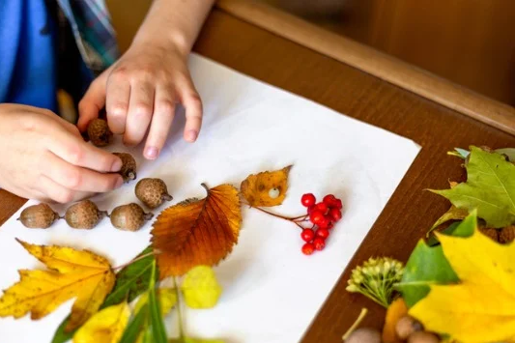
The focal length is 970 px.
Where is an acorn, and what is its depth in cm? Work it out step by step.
Pixel: (128, 217)
Edges: (110, 217), (152, 215)
Apparent span = √((152 − 110)² + (217 − 215)²) = 42 px
True span ≈ 2.3 cm
Depth = focal length × true span ÷ apparent span = 970 × 2.3 ÷ 42 = 53.1 cm
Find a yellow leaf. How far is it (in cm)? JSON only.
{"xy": [57, 286], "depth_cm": 51.2}
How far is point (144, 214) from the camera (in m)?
0.540
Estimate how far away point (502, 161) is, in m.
0.545
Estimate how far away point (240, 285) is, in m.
0.516
